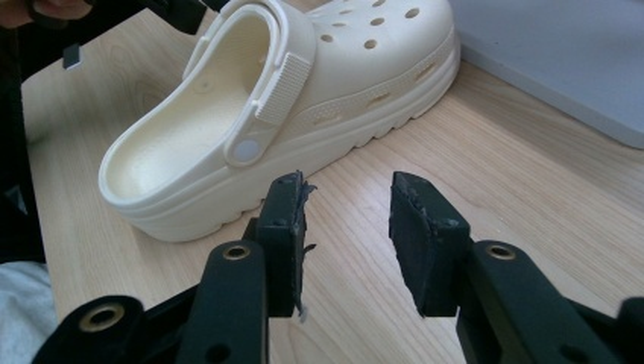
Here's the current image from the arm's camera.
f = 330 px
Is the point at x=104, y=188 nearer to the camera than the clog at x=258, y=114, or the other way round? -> The clog at x=258, y=114.
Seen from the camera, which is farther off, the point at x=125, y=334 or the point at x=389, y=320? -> The point at x=389, y=320.
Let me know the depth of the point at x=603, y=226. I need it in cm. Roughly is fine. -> 17cm.
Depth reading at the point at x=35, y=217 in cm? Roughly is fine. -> 29cm.
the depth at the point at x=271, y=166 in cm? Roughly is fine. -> 21cm.
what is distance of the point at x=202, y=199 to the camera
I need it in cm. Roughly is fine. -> 20cm.
